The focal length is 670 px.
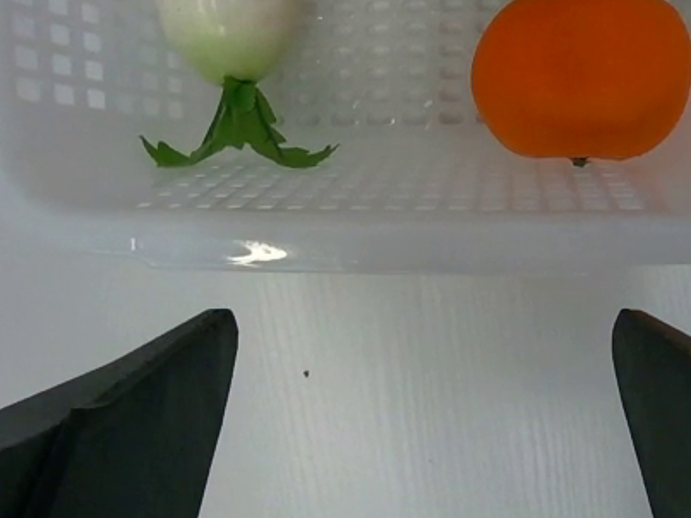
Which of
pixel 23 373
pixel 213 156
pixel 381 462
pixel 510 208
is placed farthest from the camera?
pixel 23 373

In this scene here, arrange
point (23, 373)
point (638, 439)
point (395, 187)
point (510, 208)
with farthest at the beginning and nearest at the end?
point (23, 373) > point (395, 187) > point (510, 208) > point (638, 439)

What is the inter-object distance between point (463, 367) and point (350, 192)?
0.112 m

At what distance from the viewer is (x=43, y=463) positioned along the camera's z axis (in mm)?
82

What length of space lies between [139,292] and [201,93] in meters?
0.098

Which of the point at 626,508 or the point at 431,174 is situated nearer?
the point at 431,174

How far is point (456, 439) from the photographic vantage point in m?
0.301

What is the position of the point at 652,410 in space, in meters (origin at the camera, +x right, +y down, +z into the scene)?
(0.057, 0.029, 0.121)

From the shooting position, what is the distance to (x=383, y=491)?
313 millimetres

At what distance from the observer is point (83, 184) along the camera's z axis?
23.1 cm

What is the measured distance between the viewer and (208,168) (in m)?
0.270

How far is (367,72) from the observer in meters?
0.290

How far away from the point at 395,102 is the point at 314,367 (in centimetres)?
12.5

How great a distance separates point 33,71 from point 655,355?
21.3 cm

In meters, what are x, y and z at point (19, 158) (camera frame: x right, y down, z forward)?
(-0.103, -0.032, 0.225)

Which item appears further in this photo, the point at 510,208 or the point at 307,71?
the point at 307,71

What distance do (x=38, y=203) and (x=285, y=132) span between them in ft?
0.373

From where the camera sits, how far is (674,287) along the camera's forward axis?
27.0cm

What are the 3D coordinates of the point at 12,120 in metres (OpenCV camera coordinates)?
(-0.105, -0.044, 0.226)

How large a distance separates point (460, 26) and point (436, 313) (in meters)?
0.124

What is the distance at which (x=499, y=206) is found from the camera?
0.197 meters

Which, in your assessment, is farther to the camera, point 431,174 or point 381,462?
point 381,462

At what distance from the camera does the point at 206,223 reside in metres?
0.210
